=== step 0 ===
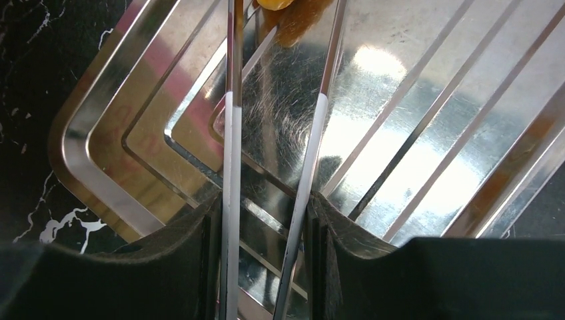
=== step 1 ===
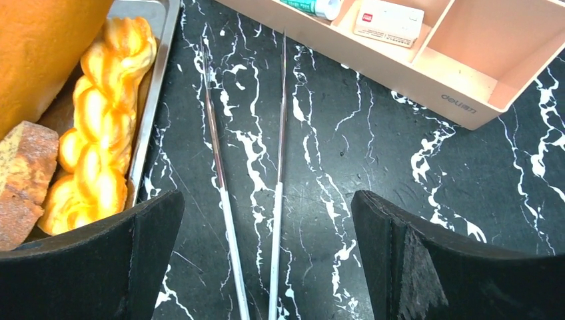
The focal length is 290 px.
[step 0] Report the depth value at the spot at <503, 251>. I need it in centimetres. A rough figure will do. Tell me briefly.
Close to 3 cm.
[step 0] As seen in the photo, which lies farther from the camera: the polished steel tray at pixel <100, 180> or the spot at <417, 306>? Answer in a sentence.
My answer is the polished steel tray at pixel <100, 180>.
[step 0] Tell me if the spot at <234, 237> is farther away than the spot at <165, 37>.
Nope.
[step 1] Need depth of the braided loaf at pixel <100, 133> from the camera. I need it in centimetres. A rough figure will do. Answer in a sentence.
The braided loaf at pixel <100, 133> sits about 26 cm away.
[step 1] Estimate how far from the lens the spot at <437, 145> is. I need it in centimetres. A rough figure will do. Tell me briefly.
Roughly 27 cm from the viewpoint.
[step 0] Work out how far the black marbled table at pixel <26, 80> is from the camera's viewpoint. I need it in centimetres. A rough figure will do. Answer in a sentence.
That's 21 cm.
